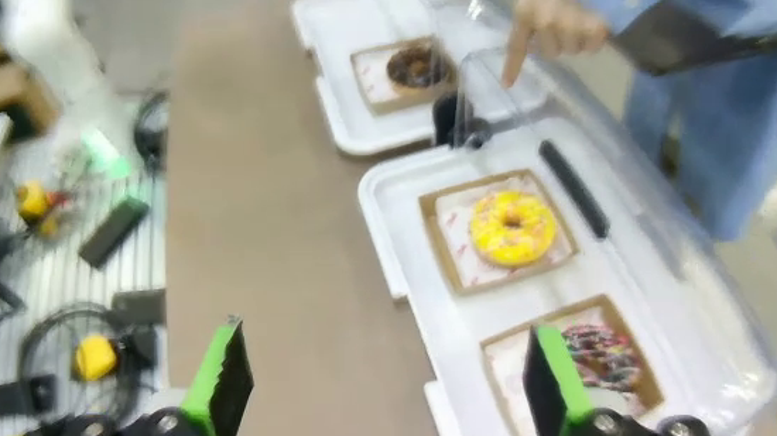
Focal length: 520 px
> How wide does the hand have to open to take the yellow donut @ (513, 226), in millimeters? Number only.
93
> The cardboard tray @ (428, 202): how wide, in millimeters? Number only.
146
